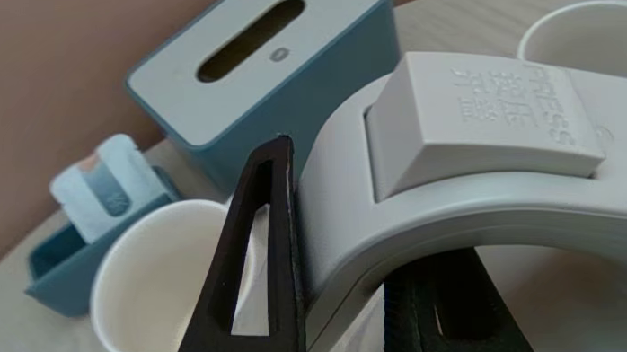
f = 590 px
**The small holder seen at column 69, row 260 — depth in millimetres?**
About 384 millimetres.

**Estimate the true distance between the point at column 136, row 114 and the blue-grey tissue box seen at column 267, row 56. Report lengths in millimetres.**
That's roughly 150 millimetres.

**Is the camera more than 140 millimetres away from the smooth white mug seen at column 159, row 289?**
yes

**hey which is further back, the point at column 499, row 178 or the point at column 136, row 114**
That's the point at column 136, row 114.

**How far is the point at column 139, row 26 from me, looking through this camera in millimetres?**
436 millimetres, roughly.

